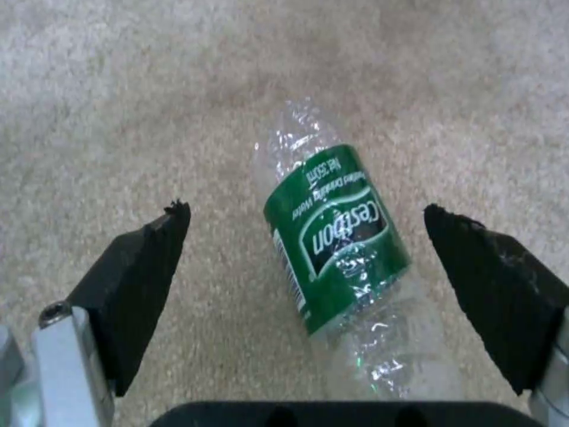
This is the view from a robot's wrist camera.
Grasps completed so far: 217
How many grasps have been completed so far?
217 grasps
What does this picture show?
A clear plastic bottle with a green Cestbon label lies on a beige, carpet-like surface between two black gripper fingers.
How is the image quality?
The image is somewhat soft and grainy, but the lighting is bright enough to see clearly.
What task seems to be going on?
Picking up a plastic bottle
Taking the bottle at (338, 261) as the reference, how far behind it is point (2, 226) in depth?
57 millimeters
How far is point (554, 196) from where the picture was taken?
217 millimeters
